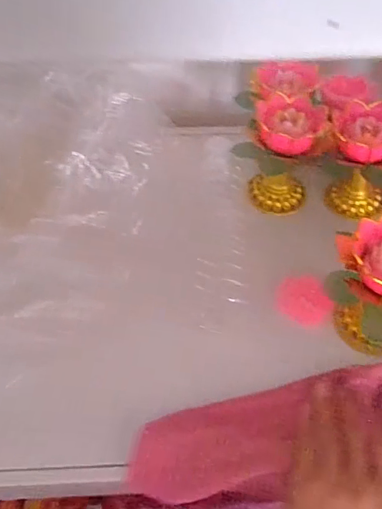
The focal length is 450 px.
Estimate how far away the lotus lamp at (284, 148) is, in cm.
46.2
